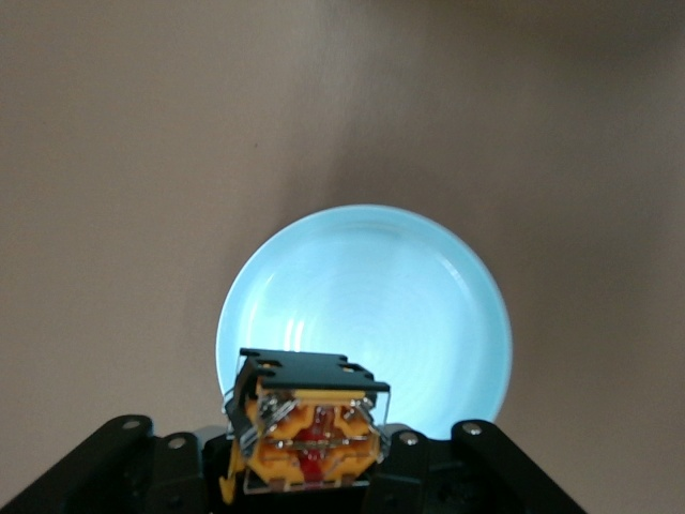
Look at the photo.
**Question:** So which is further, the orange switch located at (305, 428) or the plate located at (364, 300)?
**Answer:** The plate

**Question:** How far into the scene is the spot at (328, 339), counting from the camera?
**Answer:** 10.8 inches

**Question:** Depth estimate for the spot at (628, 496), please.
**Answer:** 11.4 inches

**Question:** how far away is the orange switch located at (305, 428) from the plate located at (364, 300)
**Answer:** 6.9 inches

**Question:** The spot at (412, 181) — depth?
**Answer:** 11.0 inches

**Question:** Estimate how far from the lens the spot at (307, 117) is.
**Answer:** 10.9 inches

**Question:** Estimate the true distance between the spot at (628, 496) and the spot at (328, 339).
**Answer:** 9.4 inches

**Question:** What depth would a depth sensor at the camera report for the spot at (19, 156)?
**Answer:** 10.8 inches

